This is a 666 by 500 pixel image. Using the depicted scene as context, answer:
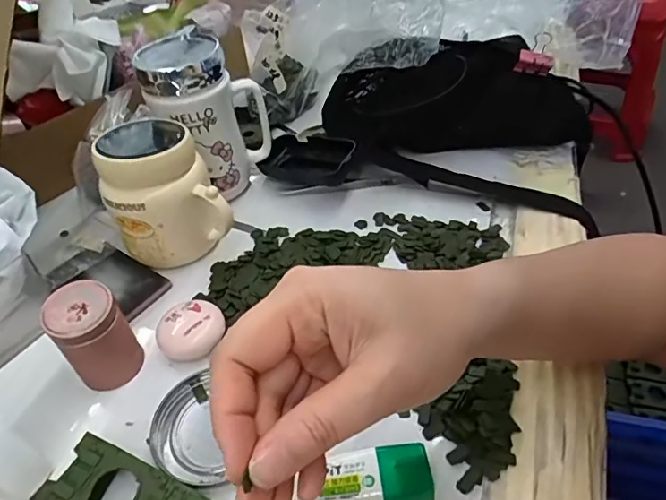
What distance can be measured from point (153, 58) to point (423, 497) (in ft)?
1.263

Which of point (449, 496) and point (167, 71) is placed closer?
point (449, 496)

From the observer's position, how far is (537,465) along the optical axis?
0.958 feet

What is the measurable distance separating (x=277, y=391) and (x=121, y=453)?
0.163 meters

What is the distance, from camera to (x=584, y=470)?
29.1cm

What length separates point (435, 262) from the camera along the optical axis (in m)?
0.414

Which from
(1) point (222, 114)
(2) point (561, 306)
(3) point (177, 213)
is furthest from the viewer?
(1) point (222, 114)

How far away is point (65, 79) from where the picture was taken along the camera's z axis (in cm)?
49.5

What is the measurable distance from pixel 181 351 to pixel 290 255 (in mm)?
124

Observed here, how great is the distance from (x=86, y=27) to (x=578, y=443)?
59.2 cm

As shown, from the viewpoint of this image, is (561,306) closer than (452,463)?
Yes

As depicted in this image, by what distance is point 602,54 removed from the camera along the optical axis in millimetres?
603

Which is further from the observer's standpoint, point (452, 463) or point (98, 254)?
point (98, 254)

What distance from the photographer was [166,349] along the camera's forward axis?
1.174ft

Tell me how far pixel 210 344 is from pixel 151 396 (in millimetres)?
52

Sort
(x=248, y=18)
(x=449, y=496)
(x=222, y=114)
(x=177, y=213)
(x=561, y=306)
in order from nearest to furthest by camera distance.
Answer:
(x=561, y=306) < (x=449, y=496) < (x=177, y=213) < (x=222, y=114) < (x=248, y=18)

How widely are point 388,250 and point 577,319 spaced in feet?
0.624

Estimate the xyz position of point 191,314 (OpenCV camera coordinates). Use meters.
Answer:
(-0.104, 0.047, 0.368)

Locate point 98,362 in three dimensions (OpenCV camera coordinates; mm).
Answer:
(-158, 76, 339)

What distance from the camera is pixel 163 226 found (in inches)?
15.68

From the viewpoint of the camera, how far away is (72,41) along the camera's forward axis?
506 mm

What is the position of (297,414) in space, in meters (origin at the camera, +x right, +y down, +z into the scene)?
(-0.013, 0.059, 0.181)

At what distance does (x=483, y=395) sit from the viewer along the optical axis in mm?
318
